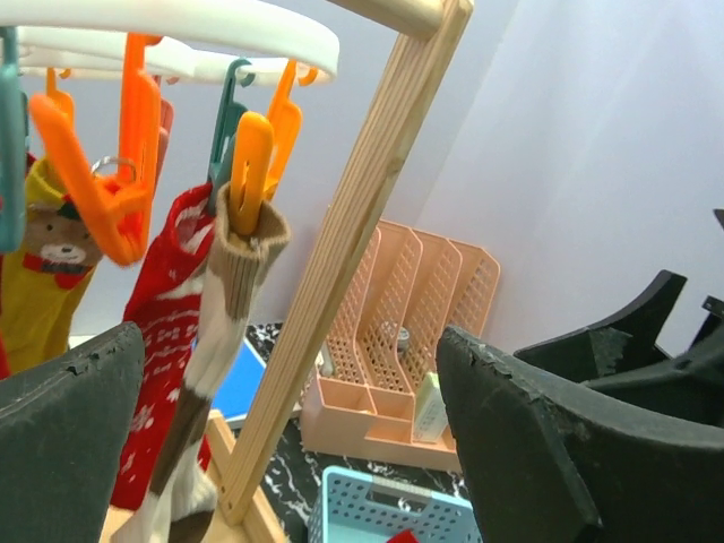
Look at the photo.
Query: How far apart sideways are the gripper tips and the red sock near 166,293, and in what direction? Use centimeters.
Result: left: 5.9
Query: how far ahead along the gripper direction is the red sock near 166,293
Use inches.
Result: 2.3
